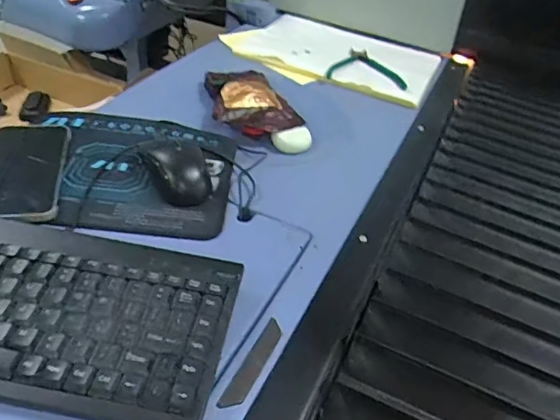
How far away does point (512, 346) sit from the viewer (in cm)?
43.9

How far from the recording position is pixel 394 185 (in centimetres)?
58.4

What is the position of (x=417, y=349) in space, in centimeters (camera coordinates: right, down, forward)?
(11.5, 11.6, 42.2)

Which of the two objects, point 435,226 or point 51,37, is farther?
point 51,37

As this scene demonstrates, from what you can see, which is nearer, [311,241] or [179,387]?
[179,387]

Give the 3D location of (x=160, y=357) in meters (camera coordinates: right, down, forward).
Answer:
(-0.081, 0.100, 0.345)

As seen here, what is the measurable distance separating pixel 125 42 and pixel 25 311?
4.378ft

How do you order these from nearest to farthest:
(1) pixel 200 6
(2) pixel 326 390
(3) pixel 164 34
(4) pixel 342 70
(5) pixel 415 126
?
1. (2) pixel 326 390
2. (5) pixel 415 126
3. (4) pixel 342 70
4. (1) pixel 200 6
5. (3) pixel 164 34

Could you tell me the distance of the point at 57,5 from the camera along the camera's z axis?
4.453ft

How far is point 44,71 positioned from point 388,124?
2.870 ft

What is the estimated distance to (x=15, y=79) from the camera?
3.847ft

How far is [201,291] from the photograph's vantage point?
390mm

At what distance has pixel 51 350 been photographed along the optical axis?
0.340 metres

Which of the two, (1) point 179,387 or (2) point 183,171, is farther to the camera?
(2) point 183,171

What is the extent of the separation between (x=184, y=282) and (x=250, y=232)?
0.111m

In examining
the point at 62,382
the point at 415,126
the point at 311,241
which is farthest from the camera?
the point at 415,126

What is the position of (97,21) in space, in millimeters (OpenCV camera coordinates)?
(-506, -523, 1412)

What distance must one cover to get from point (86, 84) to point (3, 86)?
0.178m

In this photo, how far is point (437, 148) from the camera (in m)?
0.672

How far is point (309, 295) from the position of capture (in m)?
0.428

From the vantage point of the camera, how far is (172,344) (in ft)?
1.159

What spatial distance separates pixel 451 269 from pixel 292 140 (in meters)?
0.267

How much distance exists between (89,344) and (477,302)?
1.043 ft
